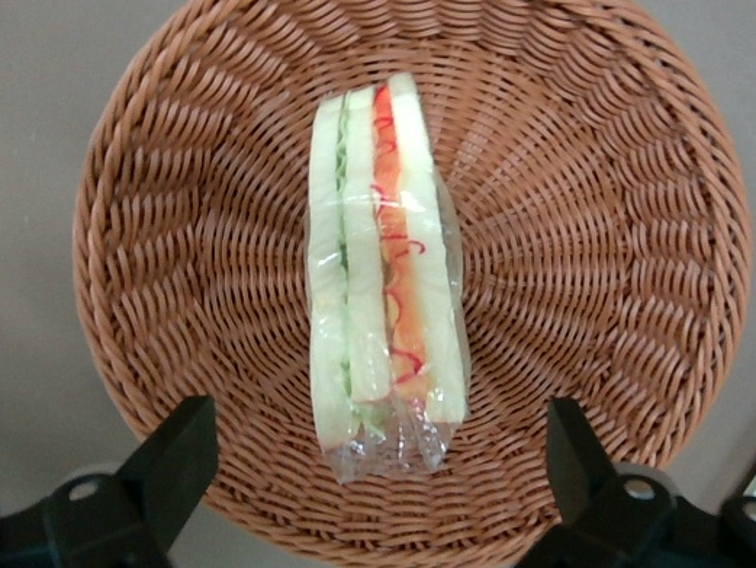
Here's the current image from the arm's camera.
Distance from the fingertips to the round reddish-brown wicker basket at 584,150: 167 mm.
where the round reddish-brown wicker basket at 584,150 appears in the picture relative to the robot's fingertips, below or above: Above.
